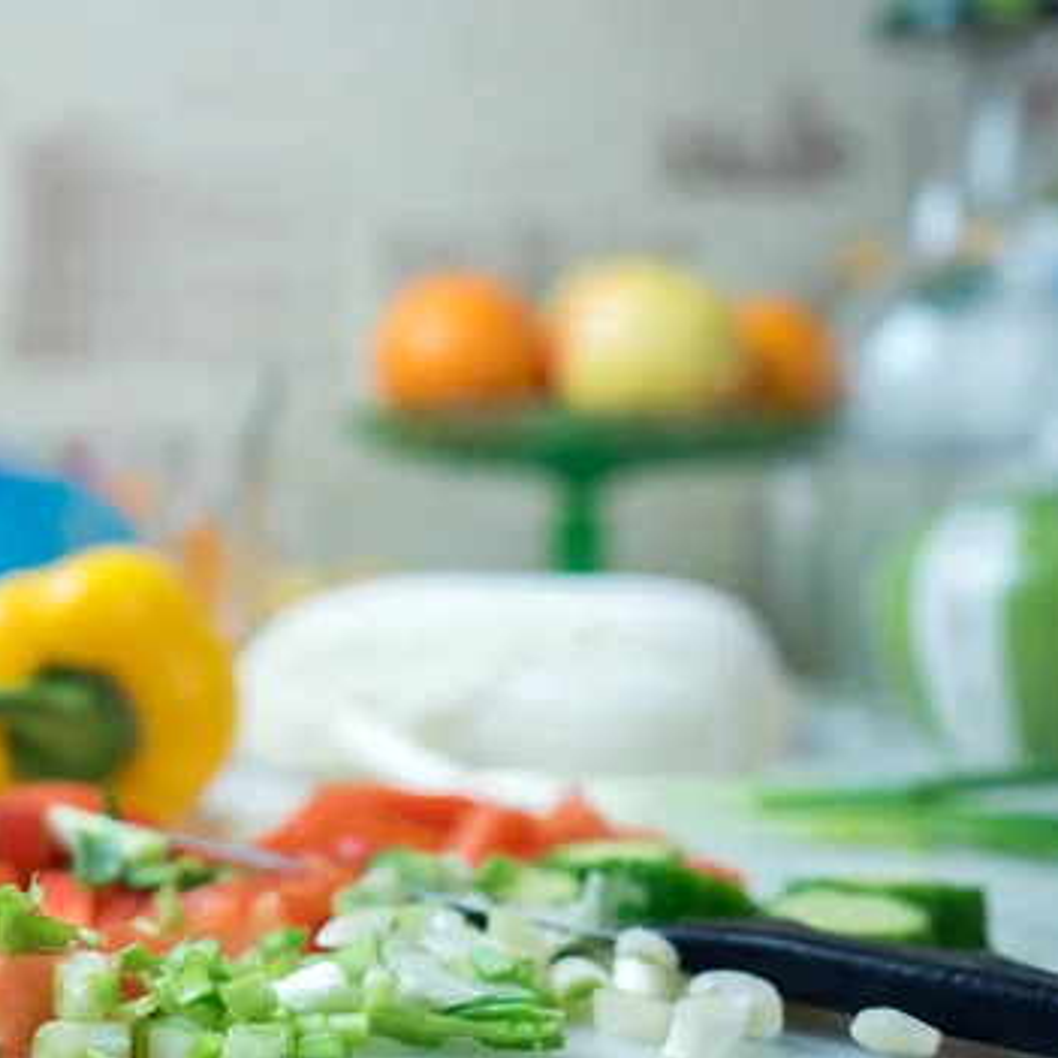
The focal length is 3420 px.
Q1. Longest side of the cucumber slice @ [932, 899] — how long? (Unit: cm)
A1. approx. 4.2 cm

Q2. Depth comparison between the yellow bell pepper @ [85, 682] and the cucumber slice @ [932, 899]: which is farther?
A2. the yellow bell pepper

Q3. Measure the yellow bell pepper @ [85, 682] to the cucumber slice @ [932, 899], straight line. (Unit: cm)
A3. approx. 24.8 cm

